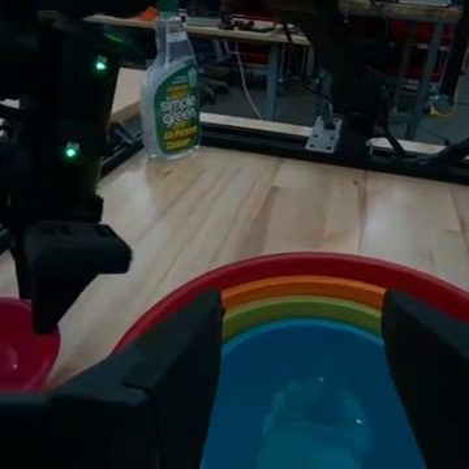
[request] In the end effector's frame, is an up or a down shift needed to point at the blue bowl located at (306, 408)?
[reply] Down.
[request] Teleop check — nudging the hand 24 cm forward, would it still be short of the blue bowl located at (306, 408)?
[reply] No.
